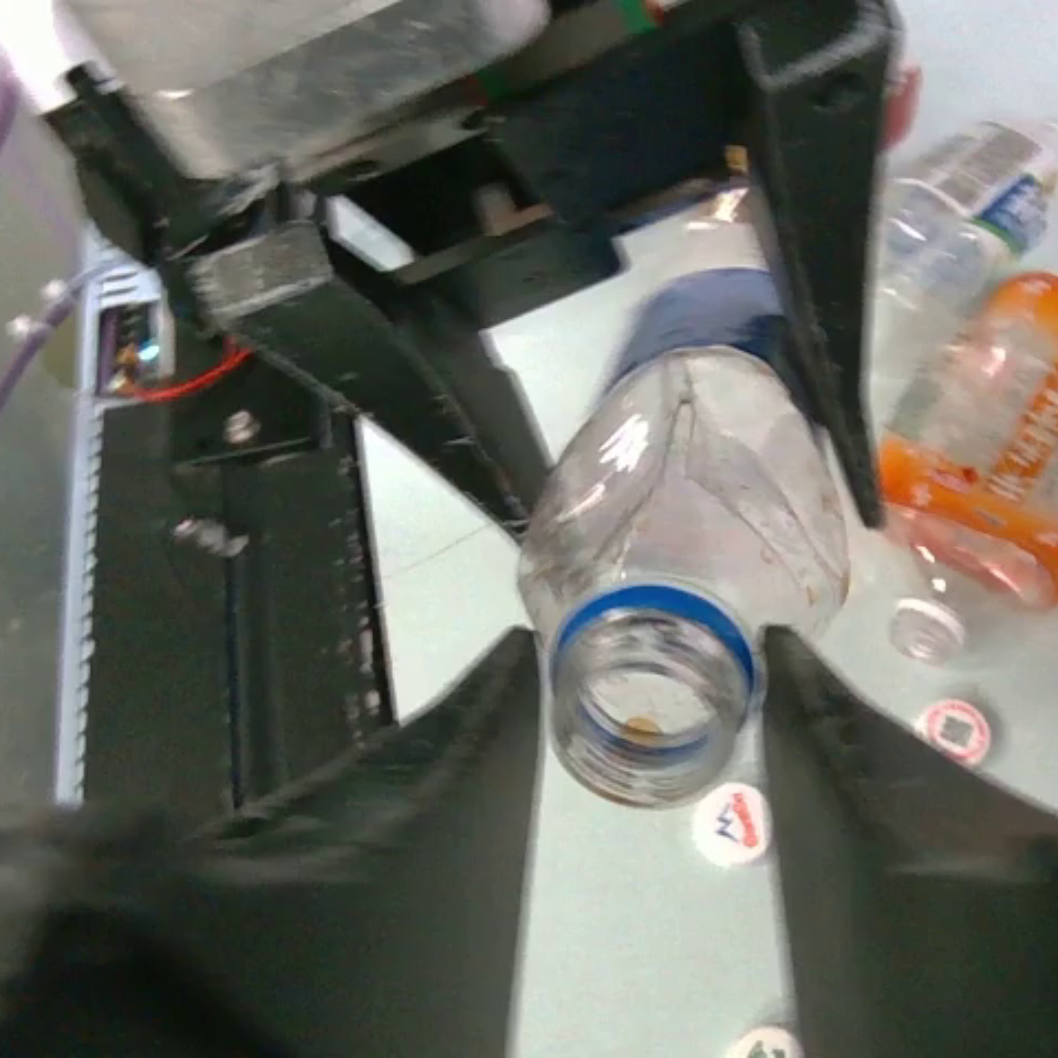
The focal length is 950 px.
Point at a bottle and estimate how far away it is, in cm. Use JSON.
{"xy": [688, 527], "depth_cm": 15.2}
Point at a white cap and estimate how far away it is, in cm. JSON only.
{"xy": [732, 836], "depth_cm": 36.5}
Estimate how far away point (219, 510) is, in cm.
43.7
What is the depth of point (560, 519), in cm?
16.6
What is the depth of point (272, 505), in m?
0.442
